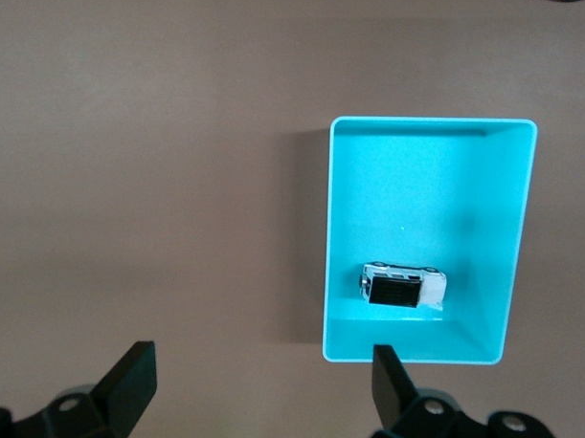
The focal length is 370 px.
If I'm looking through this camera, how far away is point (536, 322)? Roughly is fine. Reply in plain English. Looks like 23 inches.
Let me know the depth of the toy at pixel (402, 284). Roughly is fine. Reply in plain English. I'd estimate 20 inches.
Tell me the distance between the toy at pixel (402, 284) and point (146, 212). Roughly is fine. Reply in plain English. roughly 15 inches
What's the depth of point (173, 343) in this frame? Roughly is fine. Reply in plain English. 23 inches, roughly.
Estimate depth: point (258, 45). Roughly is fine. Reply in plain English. Roughly 20 inches.
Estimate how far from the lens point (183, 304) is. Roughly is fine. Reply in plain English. Depth: 23 inches.
